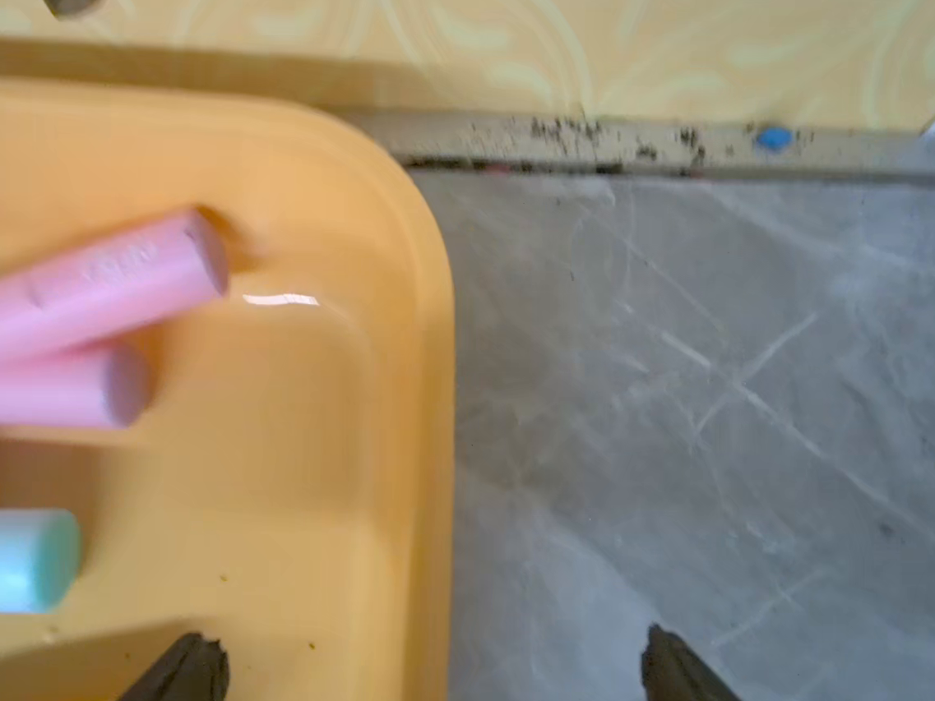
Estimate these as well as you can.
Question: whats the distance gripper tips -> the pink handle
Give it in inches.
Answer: 5.6 inches.

